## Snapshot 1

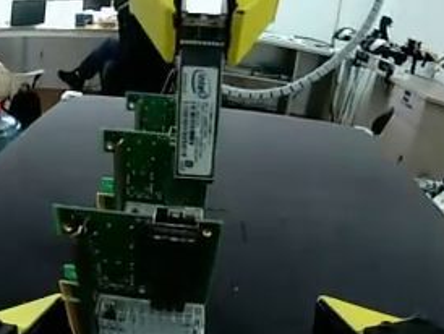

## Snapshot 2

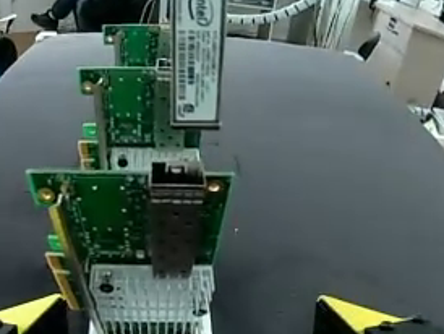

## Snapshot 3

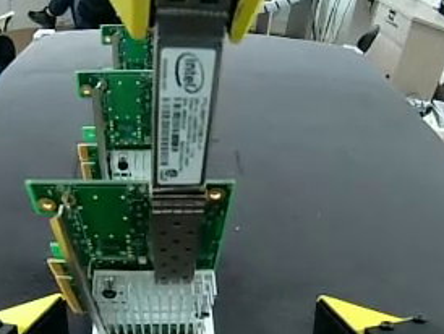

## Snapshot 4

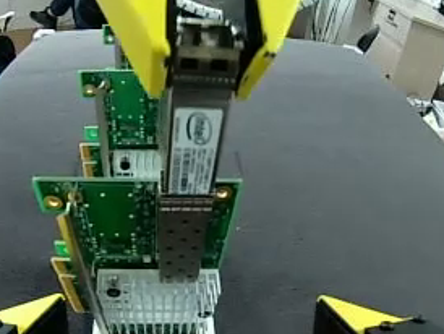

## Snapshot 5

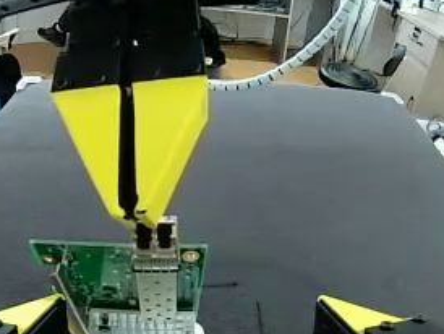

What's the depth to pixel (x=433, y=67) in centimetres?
154.8cm

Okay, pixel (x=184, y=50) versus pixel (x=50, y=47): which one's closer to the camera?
pixel (x=184, y=50)

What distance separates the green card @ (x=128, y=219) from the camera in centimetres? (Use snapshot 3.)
11.1cm

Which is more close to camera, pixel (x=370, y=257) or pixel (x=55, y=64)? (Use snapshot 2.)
pixel (x=370, y=257)

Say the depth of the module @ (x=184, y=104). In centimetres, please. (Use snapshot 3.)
7.4cm

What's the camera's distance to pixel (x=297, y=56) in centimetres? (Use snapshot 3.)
61.4cm

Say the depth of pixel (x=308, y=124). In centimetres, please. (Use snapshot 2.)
43.8cm

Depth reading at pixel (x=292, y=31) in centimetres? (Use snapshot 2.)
287.7cm

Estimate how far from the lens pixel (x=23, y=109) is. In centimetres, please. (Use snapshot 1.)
190.0cm

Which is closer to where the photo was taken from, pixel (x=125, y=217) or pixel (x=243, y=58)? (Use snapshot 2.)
pixel (x=125, y=217)

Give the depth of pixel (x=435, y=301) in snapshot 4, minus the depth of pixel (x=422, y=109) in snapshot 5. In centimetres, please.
-147.2cm

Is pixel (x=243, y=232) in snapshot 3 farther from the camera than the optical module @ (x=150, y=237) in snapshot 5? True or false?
true

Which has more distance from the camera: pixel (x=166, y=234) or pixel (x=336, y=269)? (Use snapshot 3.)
pixel (x=336, y=269)

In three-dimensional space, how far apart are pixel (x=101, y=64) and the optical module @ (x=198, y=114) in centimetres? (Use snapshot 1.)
233.4cm

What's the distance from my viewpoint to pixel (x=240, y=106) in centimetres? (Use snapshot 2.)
44.9cm

